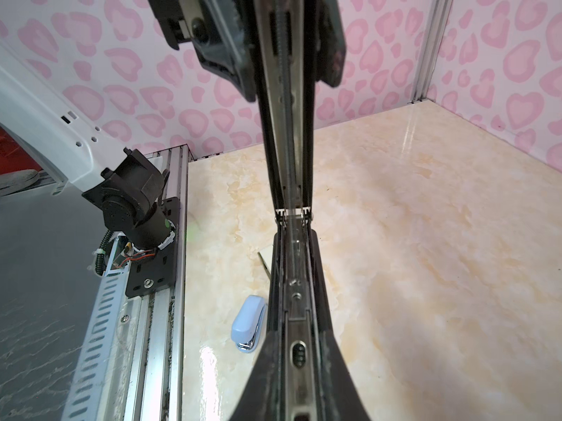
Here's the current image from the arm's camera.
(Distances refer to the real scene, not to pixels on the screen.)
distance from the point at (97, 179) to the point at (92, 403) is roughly 244 mm
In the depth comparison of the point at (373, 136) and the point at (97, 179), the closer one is the point at (97, 179).
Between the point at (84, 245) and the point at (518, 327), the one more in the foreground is the point at (518, 327).
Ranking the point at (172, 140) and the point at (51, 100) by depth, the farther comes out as the point at (172, 140).
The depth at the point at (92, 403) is 287 mm.
